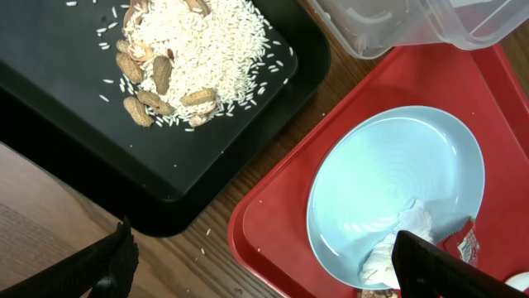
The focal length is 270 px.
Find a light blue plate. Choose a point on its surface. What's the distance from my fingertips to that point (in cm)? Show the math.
Where the fingertips would meet: at (262, 244), depth: about 9.5 cm
Light blue plate: at (407, 158), depth: about 25.9 cm
Ahead = object depth - fingertip depth = 25.9 - 9.5 = 16.4 cm
Right of the fingertips: about 13.9 cm
Down from the fingertips: about -2.5 cm
Straight-line distance = sqrt(ahead^2 + right^2 + down^2) = sqrt(16.4^2 + 13.9^2 + (-2.5)^2) = 21.6 cm
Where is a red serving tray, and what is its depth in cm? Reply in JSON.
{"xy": [449, 79], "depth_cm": 25.2}
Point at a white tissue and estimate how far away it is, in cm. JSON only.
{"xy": [377, 273], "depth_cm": 25.6}
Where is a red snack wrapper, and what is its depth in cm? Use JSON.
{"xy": [459, 244], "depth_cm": 25.9}
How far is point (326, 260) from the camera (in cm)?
25.6
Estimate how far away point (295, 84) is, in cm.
21.2
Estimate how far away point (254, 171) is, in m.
0.24
